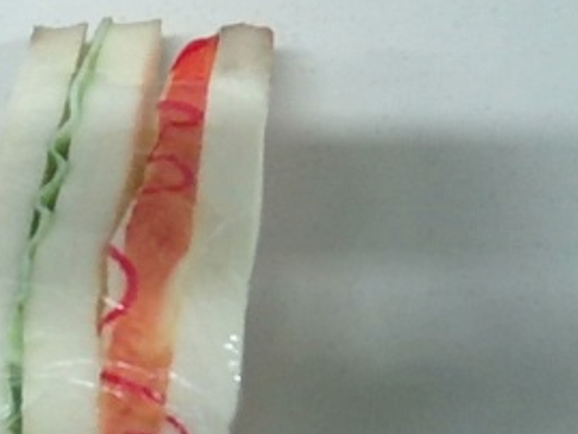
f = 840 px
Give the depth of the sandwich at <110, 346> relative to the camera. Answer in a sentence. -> I'd estimate 12.6 cm.
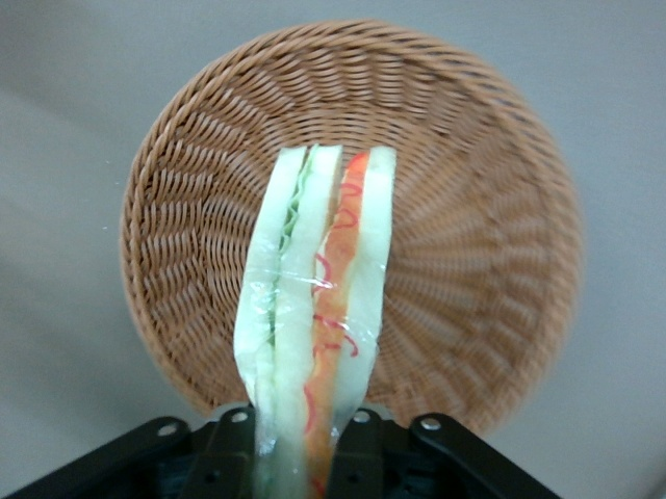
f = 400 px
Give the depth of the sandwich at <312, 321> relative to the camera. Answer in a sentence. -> I'd estimate 12.8 cm.
